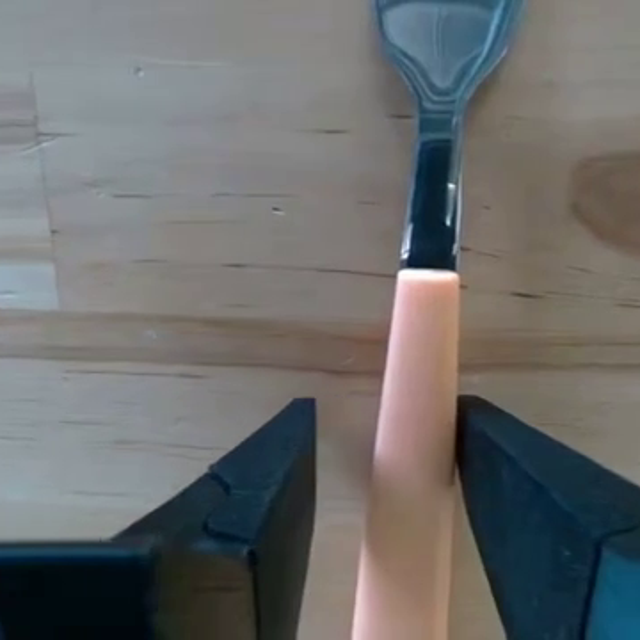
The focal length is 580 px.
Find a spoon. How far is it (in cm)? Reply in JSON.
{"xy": [445, 36], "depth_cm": 8.7}
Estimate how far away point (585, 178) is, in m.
0.093
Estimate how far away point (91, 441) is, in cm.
11.5
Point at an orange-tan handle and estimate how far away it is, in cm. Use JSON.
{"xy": [406, 550], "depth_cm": 9.7}
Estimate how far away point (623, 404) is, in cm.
10.4
